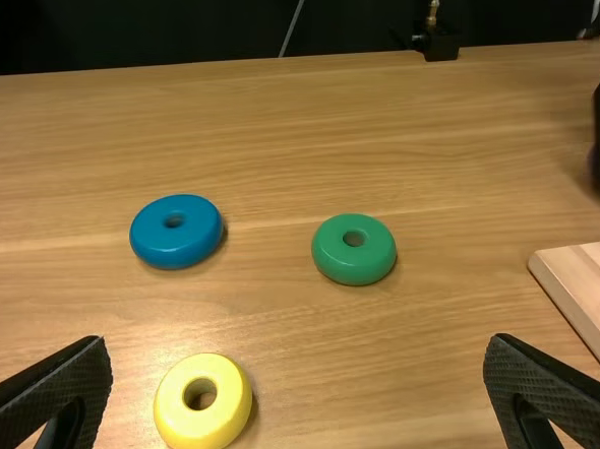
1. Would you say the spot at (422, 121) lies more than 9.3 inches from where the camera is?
Yes.
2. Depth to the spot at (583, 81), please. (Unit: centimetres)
50.2
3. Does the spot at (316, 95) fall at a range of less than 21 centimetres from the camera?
No.
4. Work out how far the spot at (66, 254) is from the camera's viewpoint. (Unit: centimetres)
28.9
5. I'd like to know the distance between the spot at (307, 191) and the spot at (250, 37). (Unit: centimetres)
36.5
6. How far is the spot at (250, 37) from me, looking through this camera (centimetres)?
59.2
